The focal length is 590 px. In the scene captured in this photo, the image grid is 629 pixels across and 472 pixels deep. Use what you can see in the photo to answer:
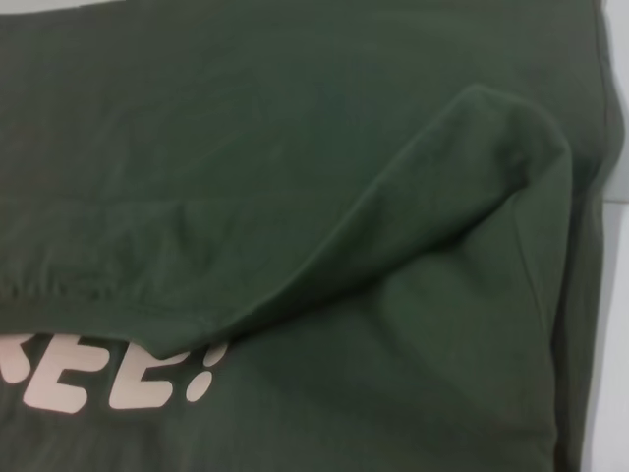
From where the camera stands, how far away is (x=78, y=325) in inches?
11.25

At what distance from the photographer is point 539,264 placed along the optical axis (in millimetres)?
241

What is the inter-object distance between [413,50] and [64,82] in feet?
0.846

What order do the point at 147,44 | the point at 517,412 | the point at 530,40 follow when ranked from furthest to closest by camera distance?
the point at 147,44, the point at 530,40, the point at 517,412

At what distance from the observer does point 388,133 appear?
0.338 metres

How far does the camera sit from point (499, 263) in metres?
0.253

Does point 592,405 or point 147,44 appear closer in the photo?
point 592,405

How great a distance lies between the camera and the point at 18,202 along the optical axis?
361mm

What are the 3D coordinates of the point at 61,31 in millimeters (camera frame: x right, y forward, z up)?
(-217, 505, 173)

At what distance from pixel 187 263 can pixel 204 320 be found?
39 mm

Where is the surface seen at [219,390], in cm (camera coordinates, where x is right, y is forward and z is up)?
(-4.1, 24.6, -6.3)

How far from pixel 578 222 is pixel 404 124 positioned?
0.119 metres

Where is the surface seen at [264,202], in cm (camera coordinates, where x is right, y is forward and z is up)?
(-3.0, 31.9, 1.9)

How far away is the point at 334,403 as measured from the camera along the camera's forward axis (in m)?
0.232

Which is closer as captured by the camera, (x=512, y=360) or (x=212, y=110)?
(x=512, y=360)

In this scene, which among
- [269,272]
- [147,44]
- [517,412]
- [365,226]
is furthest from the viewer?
[147,44]

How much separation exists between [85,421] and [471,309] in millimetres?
167

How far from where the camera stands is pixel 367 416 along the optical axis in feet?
0.741

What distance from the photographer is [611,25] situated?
1.221 feet

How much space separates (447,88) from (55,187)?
24.3cm

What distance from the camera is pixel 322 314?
0.261 m

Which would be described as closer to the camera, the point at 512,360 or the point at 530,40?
the point at 512,360

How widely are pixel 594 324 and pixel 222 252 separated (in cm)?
17.2
